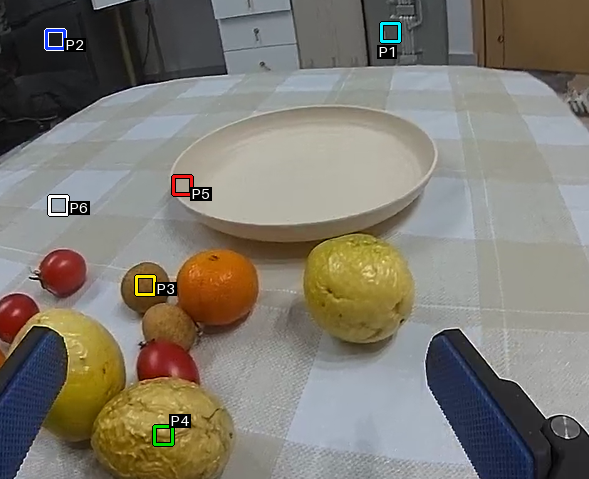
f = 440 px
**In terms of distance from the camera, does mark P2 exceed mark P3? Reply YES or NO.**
YES

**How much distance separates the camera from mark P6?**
0.352 m

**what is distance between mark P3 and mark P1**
2.087 m

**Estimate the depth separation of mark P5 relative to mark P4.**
0.188 m

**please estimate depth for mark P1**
1.941 m

